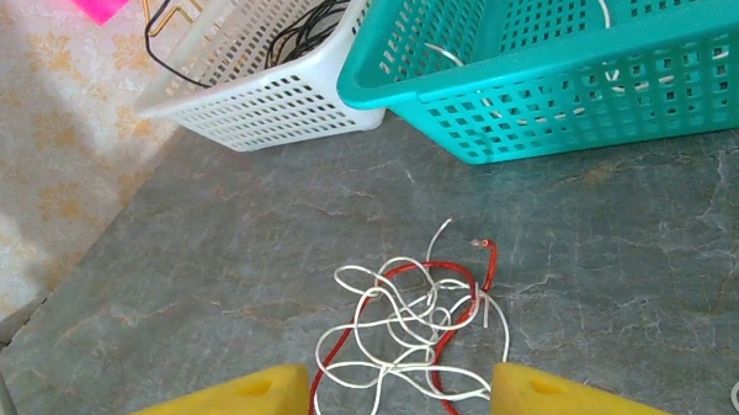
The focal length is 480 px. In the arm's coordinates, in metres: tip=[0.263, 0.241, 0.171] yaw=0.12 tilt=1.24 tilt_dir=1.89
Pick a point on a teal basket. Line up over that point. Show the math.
Teal basket: at (691, 58)
Where the gripper would land: below the image
Offset right in the image ≈ 0.099 m
Offset up in the image ≈ 0.142 m
Image right, in the arm's axes = (cos(yaw), sin(yaw)) = (cos(0.12), sin(0.12)) = (0.993, 0.120)
Image up, in the arm's axes = (-sin(yaw), cos(yaw)) = (-0.120, 0.993)
Move = offset right × image right + offset up × image up = 0.099 × (0.993, 0.120) + 0.142 × (-0.120, 0.993) = (0.081, 0.153) m
Target = tip + move = (0.263, 0.241) + (0.081, 0.153) = (0.344, 0.394) m
Length of the move = √(0.081² + 0.153²) = 0.173 m
Lined up already (within 0.02 m)? 0.173 ≥ 0.02, so no
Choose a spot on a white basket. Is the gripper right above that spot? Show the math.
White basket: at (255, 107)
Where the gripper would land: below the image
Offset right in the image ≈ -0.174 m
Offset up in the image ≈ 0.285 m
Image right, in the arm's axes = (cos(yaw), sin(yaw)) = (cos(0.12), sin(0.12)) = (0.993, 0.120)
Image up, in the arm's axes = (-sin(yaw), cos(yaw)) = (-0.120, 0.993)
Move = offset right × image right + offset up × image up = -0.174 × (0.993, 0.120) + 0.285 × (-0.120, 0.993) = (-0.207, 0.262) m
Target = tip + move = (0.263, 0.241) + (-0.207, 0.262) = (0.056, 0.503) m
Length of the move = √((-0.207)² + 0.262²) = 0.334 m
Lined up (within 0.02 m)? 0.334 ≥ 0.02, so no
